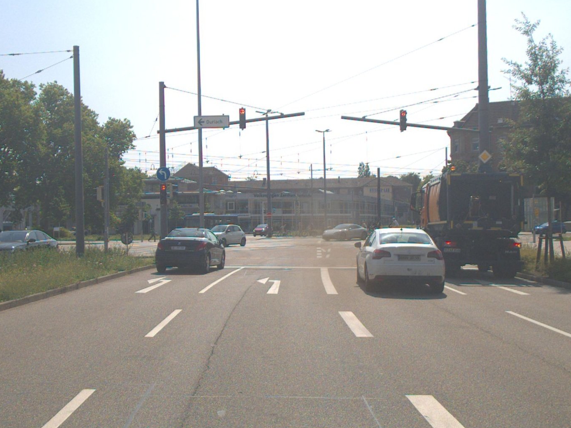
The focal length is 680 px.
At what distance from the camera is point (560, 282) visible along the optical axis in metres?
18.3

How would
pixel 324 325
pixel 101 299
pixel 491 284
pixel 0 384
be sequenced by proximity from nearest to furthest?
1. pixel 0 384
2. pixel 324 325
3. pixel 101 299
4. pixel 491 284

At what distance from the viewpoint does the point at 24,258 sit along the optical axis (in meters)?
17.1

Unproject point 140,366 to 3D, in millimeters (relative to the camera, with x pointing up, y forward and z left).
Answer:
(-1577, 7246, 1574)

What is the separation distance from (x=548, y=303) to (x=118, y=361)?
9506mm

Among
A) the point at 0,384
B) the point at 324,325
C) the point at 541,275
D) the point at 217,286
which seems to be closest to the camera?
the point at 0,384

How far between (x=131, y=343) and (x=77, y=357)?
106 cm

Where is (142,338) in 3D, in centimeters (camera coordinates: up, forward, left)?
(-158, 889, 190)

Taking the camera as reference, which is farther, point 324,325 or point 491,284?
point 491,284

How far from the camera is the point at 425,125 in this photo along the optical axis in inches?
1167

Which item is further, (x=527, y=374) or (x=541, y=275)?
(x=541, y=275)

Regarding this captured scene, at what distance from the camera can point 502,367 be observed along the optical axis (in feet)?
24.8

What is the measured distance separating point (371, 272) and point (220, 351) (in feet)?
26.3

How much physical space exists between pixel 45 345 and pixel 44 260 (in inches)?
423

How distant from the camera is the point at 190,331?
31.9ft

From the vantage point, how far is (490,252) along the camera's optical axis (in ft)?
69.0

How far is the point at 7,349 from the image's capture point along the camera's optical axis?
8109 millimetres

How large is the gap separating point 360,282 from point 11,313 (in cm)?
981

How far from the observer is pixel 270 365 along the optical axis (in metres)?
7.42

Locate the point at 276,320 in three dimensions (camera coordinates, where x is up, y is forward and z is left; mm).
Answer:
(-1638, 10891, 143)

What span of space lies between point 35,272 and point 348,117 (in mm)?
17388

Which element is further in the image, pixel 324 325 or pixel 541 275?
pixel 541 275

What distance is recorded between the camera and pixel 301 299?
45.8ft
